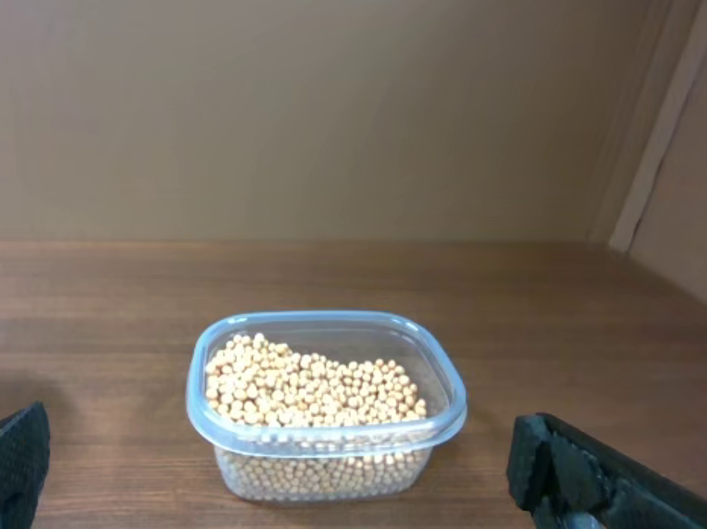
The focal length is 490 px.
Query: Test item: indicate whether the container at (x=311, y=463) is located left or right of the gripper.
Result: right
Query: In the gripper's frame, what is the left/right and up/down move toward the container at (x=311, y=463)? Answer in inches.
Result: 0.5in to the right, 5.5in down
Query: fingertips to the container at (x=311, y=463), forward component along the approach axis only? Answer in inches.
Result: 4.8in
